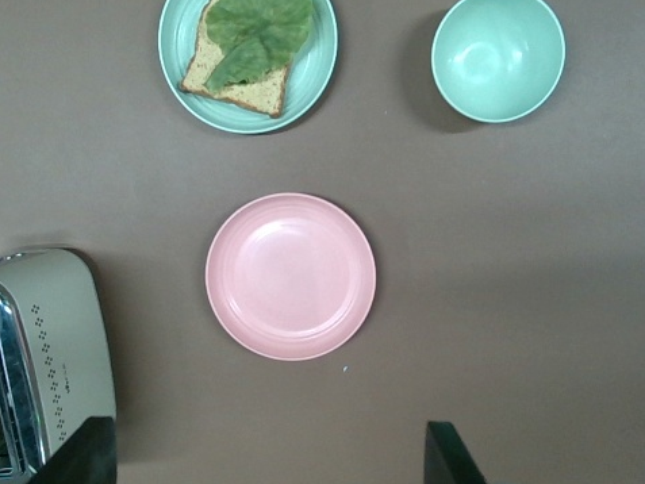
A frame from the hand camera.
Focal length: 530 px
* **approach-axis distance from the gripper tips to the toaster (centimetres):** 31.0
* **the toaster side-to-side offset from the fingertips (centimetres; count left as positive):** 25.9
